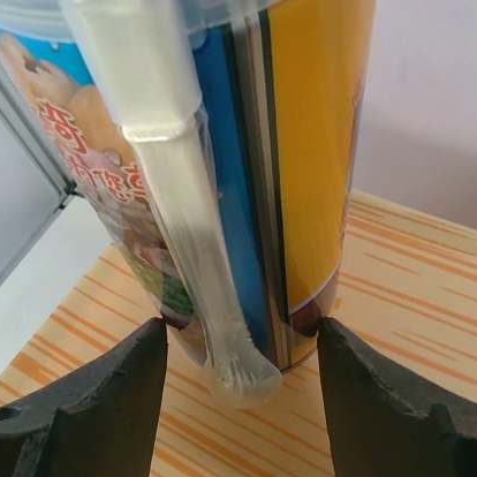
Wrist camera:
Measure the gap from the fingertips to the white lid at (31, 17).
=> Distance from the claw tips to the white lid at (31, 17) is estimated at 109mm.
